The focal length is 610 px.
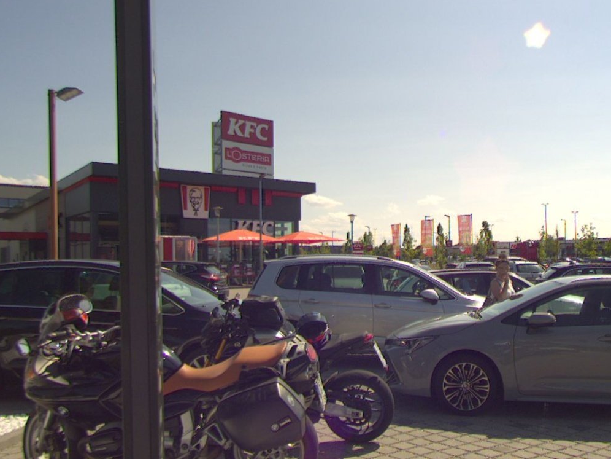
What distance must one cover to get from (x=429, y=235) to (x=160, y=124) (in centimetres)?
6873

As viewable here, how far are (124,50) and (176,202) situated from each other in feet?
120

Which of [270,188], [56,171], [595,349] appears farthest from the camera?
[270,188]

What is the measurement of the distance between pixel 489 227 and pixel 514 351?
2718 inches

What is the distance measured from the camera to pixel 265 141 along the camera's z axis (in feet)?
265

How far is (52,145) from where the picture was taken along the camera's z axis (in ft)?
55.3

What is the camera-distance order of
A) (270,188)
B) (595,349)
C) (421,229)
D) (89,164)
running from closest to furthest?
(595,349)
(89,164)
(270,188)
(421,229)

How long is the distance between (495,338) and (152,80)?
15.3ft

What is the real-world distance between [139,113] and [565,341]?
4.96m

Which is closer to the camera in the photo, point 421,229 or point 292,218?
point 292,218

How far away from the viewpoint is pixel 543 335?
5.88 metres

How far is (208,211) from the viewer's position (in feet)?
129

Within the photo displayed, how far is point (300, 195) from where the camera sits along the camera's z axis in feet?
143

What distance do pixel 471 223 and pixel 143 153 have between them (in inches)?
2484

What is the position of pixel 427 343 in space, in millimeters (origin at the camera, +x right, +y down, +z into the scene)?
(1286, 1148, 6223)

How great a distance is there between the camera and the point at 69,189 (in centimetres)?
3836

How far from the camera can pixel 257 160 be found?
262 feet

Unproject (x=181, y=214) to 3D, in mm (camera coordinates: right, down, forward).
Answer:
(-7568, -819, 38496)

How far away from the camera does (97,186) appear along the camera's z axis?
117ft

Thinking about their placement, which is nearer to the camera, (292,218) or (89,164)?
(89,164)

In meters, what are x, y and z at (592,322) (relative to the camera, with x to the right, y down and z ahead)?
(3.46, 1.08, 7.03)

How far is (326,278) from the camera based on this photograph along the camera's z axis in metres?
9.29

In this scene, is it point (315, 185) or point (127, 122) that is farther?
point (315, 185)
